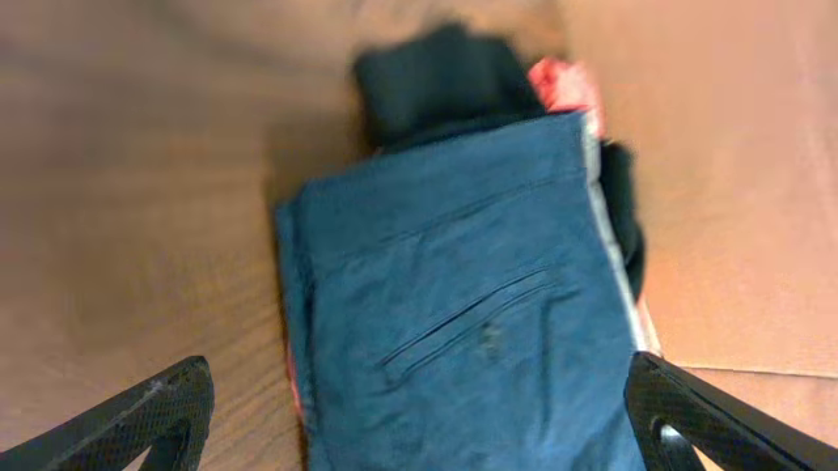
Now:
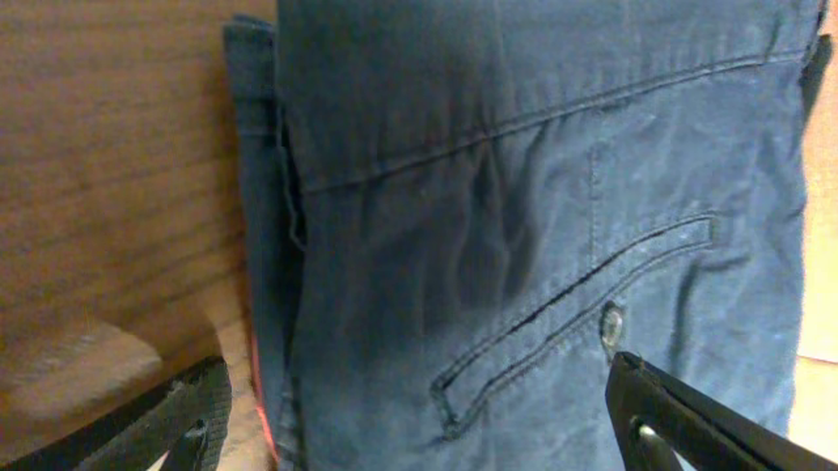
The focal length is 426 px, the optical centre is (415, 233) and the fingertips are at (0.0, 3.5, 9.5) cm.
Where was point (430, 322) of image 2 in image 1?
[375, 332]
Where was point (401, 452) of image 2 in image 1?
[362, 397]
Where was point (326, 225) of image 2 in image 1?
[322, 289]
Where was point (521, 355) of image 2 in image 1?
[430, 351]
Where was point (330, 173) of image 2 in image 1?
[323, 265]
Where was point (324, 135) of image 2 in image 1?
[319, 248]
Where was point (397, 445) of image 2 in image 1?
[360, 393]
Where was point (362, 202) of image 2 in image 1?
[336, 277]
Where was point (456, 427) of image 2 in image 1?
[392, 385]
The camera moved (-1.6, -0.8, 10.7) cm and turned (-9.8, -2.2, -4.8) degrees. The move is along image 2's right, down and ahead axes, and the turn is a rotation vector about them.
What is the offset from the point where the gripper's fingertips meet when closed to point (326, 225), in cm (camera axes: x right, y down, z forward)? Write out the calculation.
Match in image 1: (322, 289)
Lens distortion: small, but the point shifts too little to triangulate reliably
Depth ≈ 9.9 cm
Right of the camera = (x - centre x) · depth / focal length = (326 - 415) · 9.9 / 426 = -2.1 cm
Down from the camera = (y - centre y) · depth / focal length = (225 - 233) · 9.9 / 426 = -0.2 cm
Offset = (right, down, depth) - fingertips = (-2.1, -0.2, 9.9) - (0.0, 3.5, 9.5) = (-2.1, -3.7, 0.4) cm
If I closed now, would that point be between the fingertips? no
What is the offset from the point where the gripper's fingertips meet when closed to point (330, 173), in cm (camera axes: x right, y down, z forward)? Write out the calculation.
Match in image 1: (323, 265)
Lens distortion: small, but the point shifts too little to triangulate reliably
Depth ≈ 9.8 cm
Right of the camera = (x - centre x) · depth / focal length = (330 - 415) · 9.8 / 426 = -2.0 cm
Down from the camera = (y - centre y) · depth / focal length = (173 - 233) · 9.8 / 426 = -1.4 cm
Offset = (right, down, depth) - fingertips = (-2.0, -1.4, 9.8) - (0.0, 3.5, 9.5) = (-2.0, -4.9, 0.3) cm
If I closed now, would that point be between the fingertips? no
